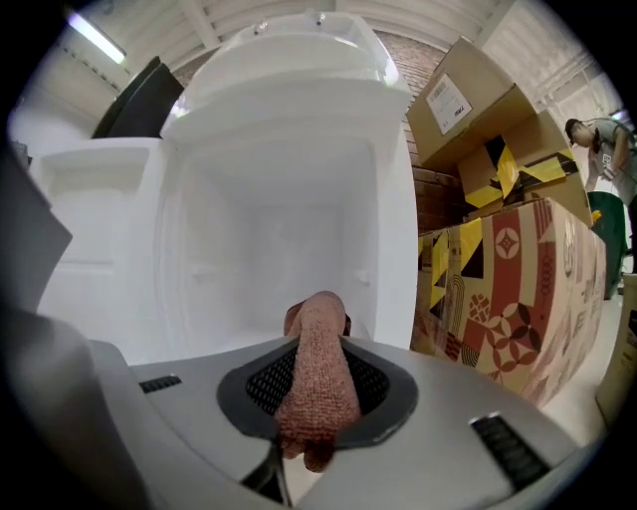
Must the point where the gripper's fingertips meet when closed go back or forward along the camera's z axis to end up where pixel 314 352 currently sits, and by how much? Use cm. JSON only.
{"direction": "back", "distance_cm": 2.7}

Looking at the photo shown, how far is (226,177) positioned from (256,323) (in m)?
0.282

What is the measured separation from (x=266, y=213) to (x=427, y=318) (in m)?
0.399

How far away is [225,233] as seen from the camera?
22.9cm

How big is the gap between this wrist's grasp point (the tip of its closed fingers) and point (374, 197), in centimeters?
12.5

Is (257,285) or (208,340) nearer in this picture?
(208,340)

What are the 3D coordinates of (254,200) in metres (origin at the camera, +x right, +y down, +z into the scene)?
(-0.128, -0.106, 0.271)

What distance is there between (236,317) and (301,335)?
0.227 metres

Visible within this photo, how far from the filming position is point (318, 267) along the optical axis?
300 millimetres

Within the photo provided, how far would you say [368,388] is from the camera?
0.191 feet

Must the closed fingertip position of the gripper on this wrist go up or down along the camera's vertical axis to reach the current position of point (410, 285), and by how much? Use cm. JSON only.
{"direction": "up", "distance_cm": 2.4}

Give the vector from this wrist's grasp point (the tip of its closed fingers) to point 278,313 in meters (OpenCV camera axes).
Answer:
(-0.080, 0.069, 0.193)

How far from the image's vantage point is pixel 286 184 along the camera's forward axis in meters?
0.228

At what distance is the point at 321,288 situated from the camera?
0.981ft

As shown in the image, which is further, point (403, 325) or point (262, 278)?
point (262, 278)

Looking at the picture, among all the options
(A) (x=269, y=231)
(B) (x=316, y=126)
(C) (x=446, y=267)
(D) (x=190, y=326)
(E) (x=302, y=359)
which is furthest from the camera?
(A) (x=269, y=231)

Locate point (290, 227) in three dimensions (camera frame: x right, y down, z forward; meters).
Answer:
(-0.060, -0.056, 0.300)

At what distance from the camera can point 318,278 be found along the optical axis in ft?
0.982

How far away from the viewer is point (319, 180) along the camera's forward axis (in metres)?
0.216

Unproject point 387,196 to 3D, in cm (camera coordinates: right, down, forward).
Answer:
(6.4, -5.5, 12.9)

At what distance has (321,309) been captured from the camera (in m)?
0.118

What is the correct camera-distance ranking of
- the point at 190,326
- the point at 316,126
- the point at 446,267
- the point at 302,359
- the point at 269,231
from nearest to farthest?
the point at 302,359 → the point at 316,126 → the point at 190,326 → the point at 446,267 → the point at 269,231

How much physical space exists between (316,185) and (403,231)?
16.0cm

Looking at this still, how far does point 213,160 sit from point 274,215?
0.519 feet

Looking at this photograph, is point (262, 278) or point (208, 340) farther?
point (262, 278)

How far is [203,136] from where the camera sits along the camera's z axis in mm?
126
